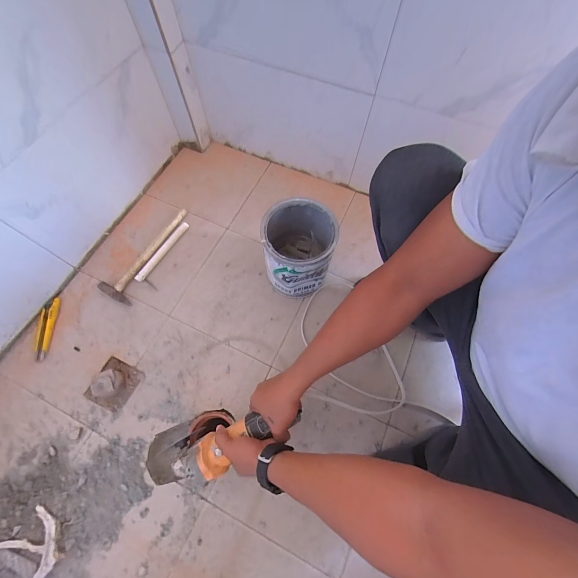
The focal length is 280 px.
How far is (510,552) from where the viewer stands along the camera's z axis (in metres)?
0.19

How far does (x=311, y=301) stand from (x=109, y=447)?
57.8 cm

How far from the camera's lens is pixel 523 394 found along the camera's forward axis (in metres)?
0.26

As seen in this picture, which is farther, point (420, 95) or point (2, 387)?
point (2, 387)

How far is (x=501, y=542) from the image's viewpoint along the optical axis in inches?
7.92

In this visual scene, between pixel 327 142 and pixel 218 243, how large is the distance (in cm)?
44.0

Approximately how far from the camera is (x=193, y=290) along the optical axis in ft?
2.57

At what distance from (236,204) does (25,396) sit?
75.2 centimetres

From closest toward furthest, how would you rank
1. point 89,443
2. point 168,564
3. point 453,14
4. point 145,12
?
point 453,14
point 168,564
point 89,443
point 145,12

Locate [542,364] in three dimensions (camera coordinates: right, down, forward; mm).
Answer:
(219, 65, 238)

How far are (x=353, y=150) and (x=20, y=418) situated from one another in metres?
1.09

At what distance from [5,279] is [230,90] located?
2.536ft

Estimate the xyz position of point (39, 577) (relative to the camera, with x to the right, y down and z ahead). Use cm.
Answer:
(-47.2, 54.5, 52.2)

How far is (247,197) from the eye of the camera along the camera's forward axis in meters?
0.90

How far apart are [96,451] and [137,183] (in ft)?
2.62

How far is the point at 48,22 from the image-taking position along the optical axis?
32.40 inches

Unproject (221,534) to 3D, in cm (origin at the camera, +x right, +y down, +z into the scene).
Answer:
(-13.7, 49.7, 55.9)

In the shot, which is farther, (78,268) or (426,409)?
(78,268)

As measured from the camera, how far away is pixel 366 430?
640 mm

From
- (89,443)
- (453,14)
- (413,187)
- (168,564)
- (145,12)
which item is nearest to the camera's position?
(413,187)

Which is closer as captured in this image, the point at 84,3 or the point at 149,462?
the point at 149,462

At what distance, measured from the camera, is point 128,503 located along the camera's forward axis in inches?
22.82

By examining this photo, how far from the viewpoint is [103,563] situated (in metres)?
0.55
